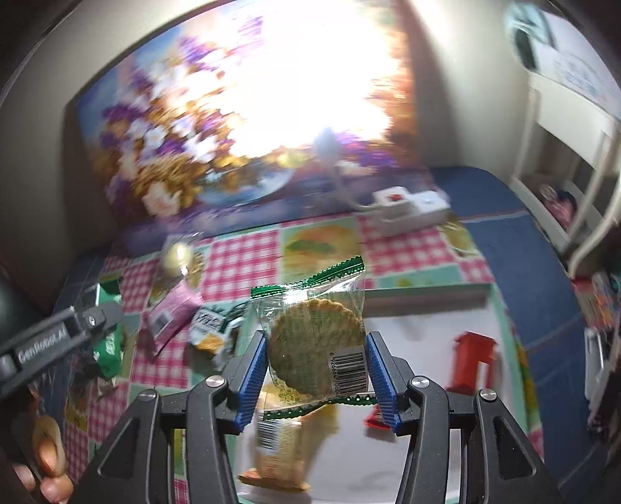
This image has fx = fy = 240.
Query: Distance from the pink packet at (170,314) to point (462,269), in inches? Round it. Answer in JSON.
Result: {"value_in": 16}
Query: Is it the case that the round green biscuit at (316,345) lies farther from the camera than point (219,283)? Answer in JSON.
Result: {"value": false}
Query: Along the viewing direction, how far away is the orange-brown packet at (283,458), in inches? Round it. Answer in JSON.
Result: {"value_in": 6}
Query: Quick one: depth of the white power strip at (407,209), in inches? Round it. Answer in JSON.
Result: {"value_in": 12}
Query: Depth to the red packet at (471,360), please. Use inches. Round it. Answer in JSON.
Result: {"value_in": 7}
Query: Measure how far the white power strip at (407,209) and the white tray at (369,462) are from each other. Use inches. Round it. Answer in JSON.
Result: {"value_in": 12}
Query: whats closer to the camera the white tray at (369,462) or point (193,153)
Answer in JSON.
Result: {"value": "white tray at (369,462)"}
